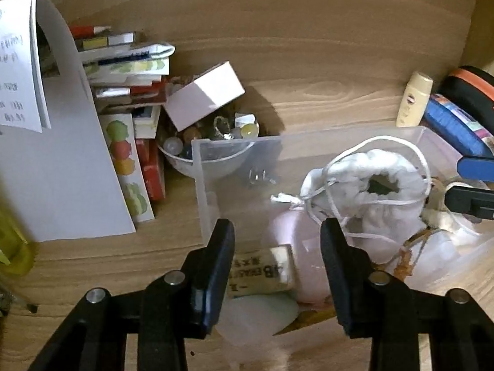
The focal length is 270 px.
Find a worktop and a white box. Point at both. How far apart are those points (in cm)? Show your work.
Worktop: at (323, 83), depth: about 36.1 cm
White box: at (203, 94), depth: about 23.4 cm
Gap in the image plane: about 13.7 cm
Depth gap = 36.1 - 23.4 = 12.7 cm
Distance = sqrt(gap in the image plane^2 + depth gap^2) = sqrt(13.7^2 + 12.7^2) = 18.7 cm
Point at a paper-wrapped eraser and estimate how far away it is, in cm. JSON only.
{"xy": [263, 272], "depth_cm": 13.3}
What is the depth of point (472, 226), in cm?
18.0
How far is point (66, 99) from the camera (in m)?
0.134
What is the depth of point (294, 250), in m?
0.143
